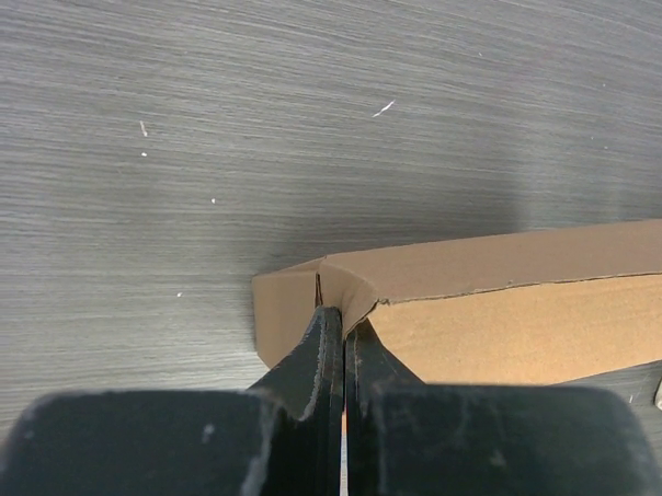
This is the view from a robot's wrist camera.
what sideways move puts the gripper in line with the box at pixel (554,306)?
From here, 9.4 cm to the right.
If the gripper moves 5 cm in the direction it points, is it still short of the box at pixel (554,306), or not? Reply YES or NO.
NO
